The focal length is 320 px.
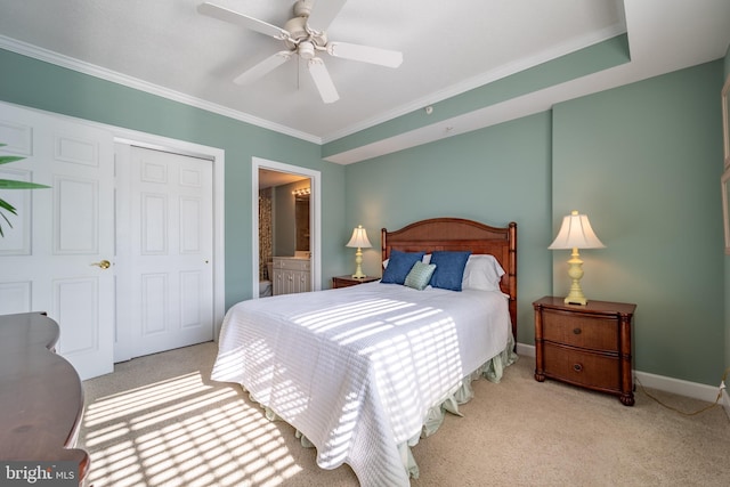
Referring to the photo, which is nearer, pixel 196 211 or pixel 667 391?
pixel 667 391

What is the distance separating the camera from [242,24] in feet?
5.93

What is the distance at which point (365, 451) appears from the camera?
4.59 feet

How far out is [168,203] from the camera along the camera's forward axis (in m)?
3.29

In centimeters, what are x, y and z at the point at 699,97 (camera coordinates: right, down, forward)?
(237, -103, 224)

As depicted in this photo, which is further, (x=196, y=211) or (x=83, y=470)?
(x=196, y=211)

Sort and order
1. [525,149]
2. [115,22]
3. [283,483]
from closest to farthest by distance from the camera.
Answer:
[283,483] < [115,22] < [525,149]

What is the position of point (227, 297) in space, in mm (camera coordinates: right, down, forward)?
(-1558, 608, 3596)

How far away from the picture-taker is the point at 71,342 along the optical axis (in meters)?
2.51

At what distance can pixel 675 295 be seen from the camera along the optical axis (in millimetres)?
2318

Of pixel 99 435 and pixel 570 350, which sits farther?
pixel 570 350

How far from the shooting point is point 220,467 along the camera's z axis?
1588 mm

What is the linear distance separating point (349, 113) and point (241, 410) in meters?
3.11

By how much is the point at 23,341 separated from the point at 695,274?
144 inches

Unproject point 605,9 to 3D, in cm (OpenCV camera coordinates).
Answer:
(154, -150, 203)

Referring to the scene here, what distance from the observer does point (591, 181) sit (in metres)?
2.67

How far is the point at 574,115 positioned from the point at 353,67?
1.96m

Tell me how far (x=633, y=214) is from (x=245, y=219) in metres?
3.73

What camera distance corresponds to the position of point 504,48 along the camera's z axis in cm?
245

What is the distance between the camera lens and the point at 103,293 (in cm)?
266

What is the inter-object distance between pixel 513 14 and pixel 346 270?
3.61 metres

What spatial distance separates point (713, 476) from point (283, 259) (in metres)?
4.90

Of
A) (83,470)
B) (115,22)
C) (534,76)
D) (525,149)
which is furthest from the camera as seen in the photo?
(525,149)
